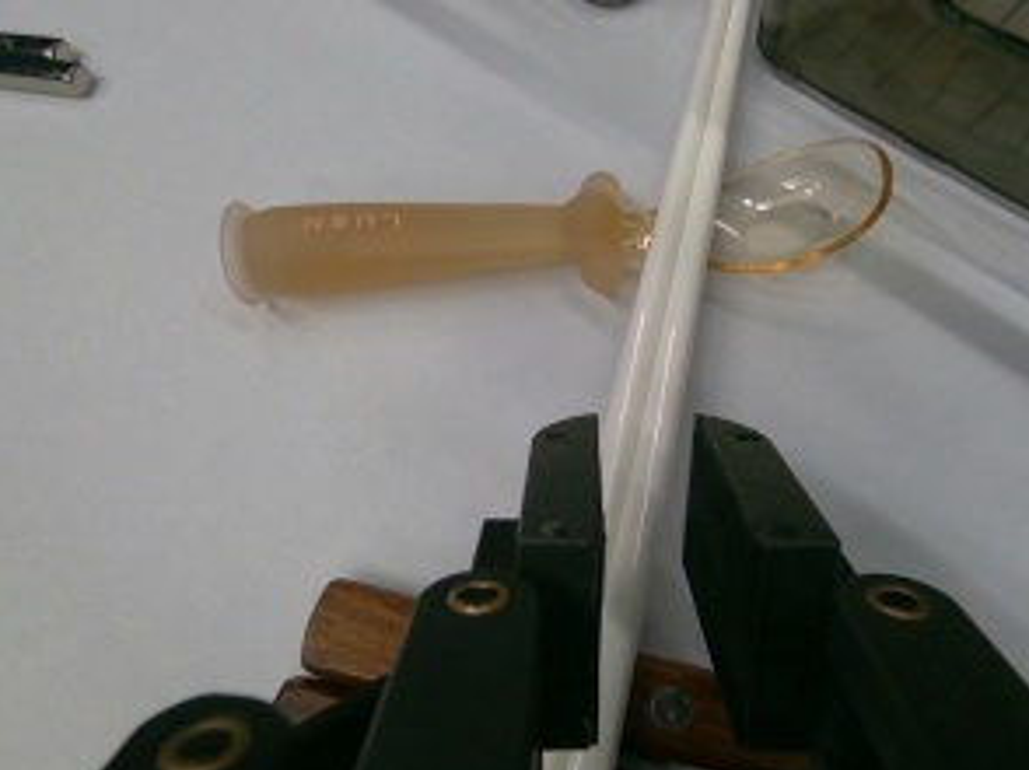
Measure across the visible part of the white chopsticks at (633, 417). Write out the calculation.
Physical size ≈ 1.1 cm
Opposite edges: (608, 413), (677, 424)
Size in the image = √((677 - 608)² + (424 - 413)²) = 70 px
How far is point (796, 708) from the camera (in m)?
0.073
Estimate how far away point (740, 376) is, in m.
0.142
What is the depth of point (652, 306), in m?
0.142
